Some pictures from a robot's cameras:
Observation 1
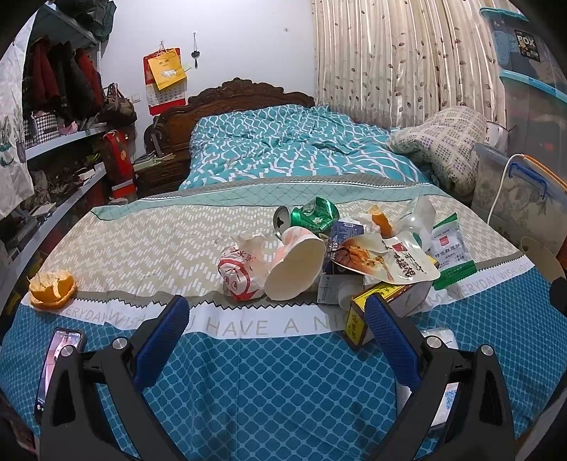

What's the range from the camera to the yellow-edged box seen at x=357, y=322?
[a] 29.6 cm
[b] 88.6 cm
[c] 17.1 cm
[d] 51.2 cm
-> [c] 17.1 cm
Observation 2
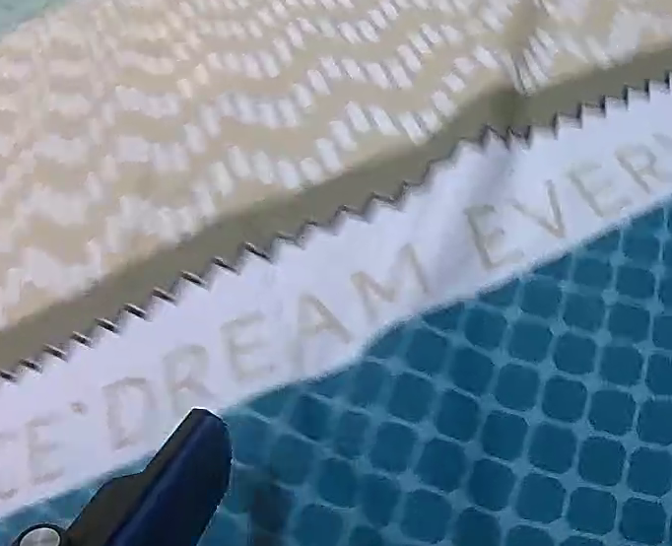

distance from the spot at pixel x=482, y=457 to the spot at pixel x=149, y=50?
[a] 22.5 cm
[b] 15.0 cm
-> [a] 22.5 cm
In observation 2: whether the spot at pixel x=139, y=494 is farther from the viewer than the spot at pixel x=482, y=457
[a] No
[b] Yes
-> [a] No
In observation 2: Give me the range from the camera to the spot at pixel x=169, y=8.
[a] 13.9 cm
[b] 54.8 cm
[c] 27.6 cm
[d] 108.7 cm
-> [c] 27.6 cm
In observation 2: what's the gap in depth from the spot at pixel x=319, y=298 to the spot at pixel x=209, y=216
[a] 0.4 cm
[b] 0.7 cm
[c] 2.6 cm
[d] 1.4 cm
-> [c] 2.6 cm
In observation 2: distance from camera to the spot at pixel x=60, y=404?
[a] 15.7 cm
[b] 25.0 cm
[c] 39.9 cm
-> [a] 15.7 cm
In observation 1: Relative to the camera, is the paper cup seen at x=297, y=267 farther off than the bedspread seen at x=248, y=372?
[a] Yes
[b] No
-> [a] Yes
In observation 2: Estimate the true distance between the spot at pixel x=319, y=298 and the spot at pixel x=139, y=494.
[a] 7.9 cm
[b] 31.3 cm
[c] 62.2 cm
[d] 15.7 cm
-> [a] 7.9 cm
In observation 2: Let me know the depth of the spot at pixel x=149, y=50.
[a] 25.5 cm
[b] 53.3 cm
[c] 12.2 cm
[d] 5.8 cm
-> [a] 25.5 cm
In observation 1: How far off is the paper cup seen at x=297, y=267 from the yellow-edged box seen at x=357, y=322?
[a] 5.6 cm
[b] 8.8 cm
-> [b] 8.8 cm
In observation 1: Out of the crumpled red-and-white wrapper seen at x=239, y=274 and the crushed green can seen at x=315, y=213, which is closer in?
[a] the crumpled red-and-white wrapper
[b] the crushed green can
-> [a] the crumpled red-and-white wrapper
